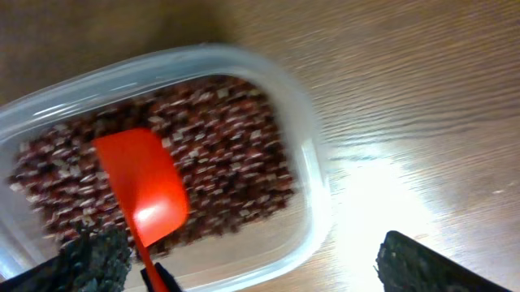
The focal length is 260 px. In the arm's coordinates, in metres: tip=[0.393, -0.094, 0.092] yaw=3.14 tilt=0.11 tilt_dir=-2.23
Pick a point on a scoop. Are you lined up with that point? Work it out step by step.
Scoop: at (145, 182)
Spot straight below the gripper: (251, 172)
Gap right in the picture ≈ -0.050 m
Gap up in the picture ≈ 0.008 m (measured parallel to the ground, though from here the point appears below the landing spot)
Picture right, in the arm's axes = (cos(yaw), sin(yaw)) = (cos(3.14), sin(3.14)) = (-1.000, 0.002)
Picture up, in the arm's axes = (-sin(yaw), cos(yaw)) = (-0.002, -1.000)
Move = gap right × picture right + gap up × picture up = -0.050 × (-1.000, 0.002) + 0.008 × (-0.002, -1.000) = (0.050, -0.008) m
Goal = tip + move = (0.393, -0.094) + (0.050, -0.008) = (0.443, -0.102) m
Distance to move = √(0.050² + (-0.008)²) = 0.051 m
Lined up (within 0.02 m)? 0.051 ≥ 0.02, so no
